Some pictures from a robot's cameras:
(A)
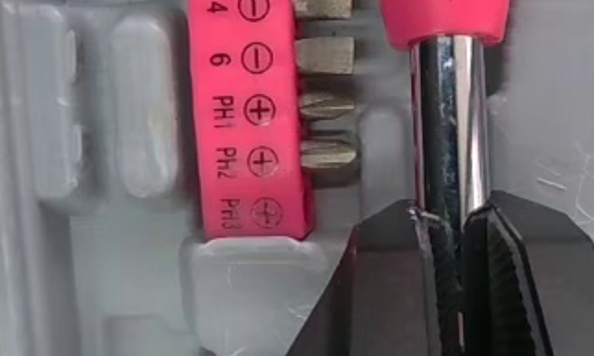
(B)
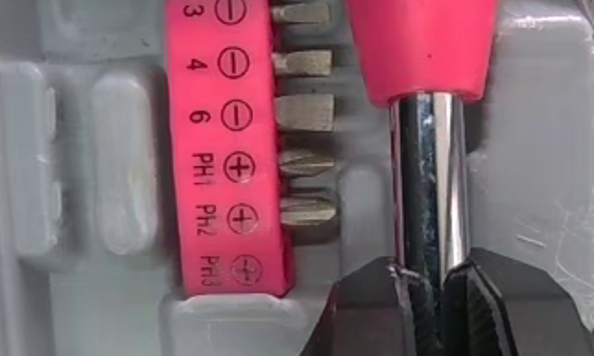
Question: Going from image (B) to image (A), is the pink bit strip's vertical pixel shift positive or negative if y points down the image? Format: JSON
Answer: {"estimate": "negative"}

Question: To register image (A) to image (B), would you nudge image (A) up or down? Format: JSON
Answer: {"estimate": "down"}

